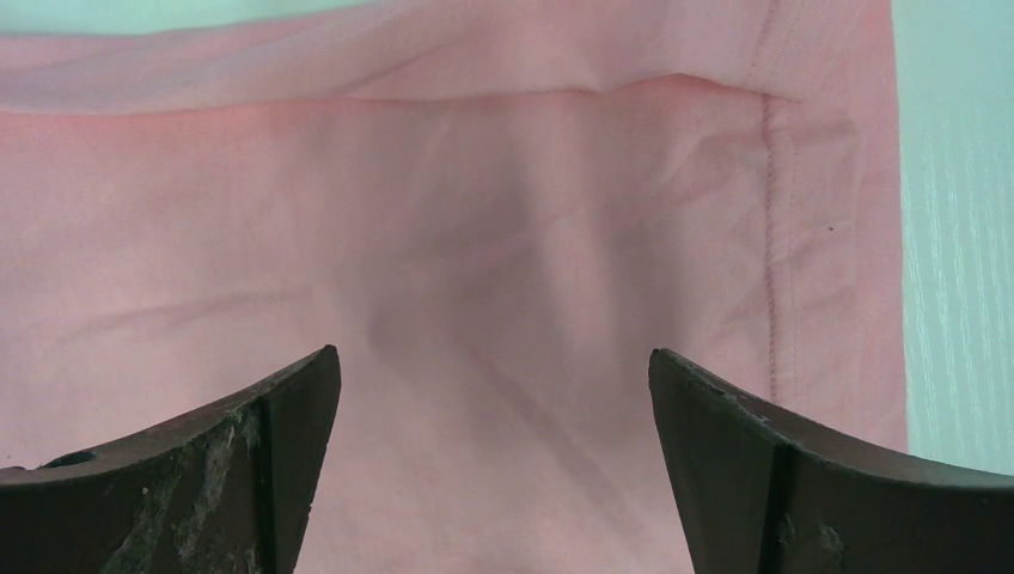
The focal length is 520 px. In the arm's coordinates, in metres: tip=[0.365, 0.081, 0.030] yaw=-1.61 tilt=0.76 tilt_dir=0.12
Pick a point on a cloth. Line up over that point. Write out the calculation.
Cloth: at (498, 191)
Where the gripper would land: (501, 349)
Error right in the image ≈ -0.001 m
Error up in the image ≈ 0.049 m
Image right, in the arm's axes = (cos(yaw), sin(yaw)) = (cos(-1.61), sin(-1.61)) = (-0.039, -0.999)
Image up, in the arm's axes = (-sin(yaw), cos(yaw)) = (0.999, -0.039)
Move = error right * image right + error up * image up = -0.001 * (-0.039, -0.999) + 0.049 * (0.999, -0.039) = (0.049, -0.001) m
Target = tip + move = (0.365, 0.081) + (0.049, -0.001) = (0.414, 0.080) m
Distance to move = sqrt(0.049^2 + (-0.001)^2) = 0.049 m
Already lined up (within 0.02 m)? 0.049 >= 0.02, so no
